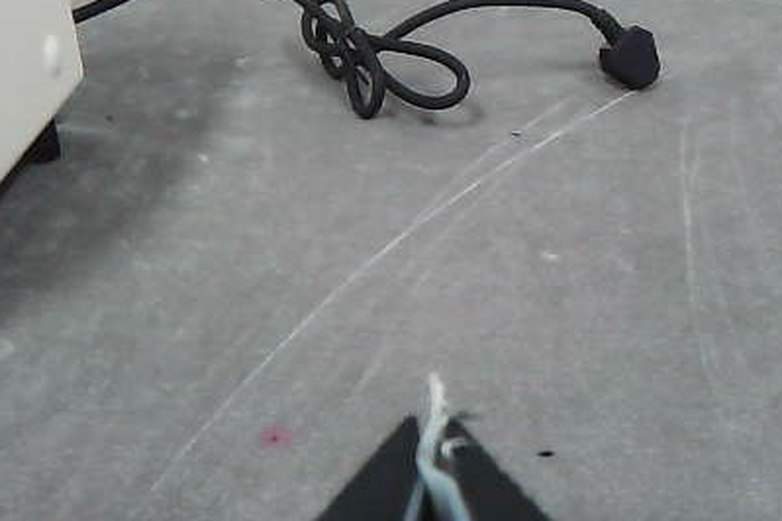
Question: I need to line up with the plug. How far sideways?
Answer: 4.8 inches to the right.

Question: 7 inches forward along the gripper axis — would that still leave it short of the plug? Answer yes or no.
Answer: Yes.

